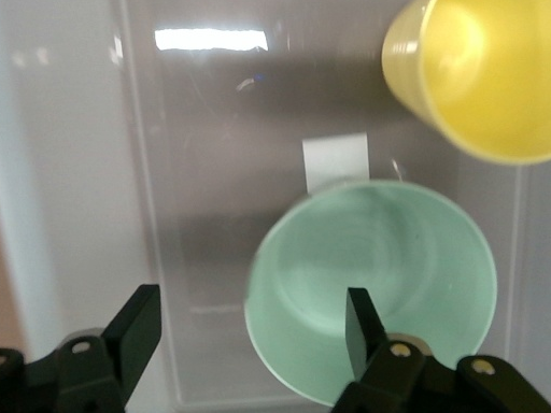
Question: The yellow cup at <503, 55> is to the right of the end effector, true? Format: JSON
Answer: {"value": true}

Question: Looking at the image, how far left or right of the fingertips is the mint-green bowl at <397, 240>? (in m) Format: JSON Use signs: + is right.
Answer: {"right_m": 0.078}

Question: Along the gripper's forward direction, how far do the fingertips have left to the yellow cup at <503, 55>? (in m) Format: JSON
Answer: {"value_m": 0.048}

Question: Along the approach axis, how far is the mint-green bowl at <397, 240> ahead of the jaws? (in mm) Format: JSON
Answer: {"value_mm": 78}

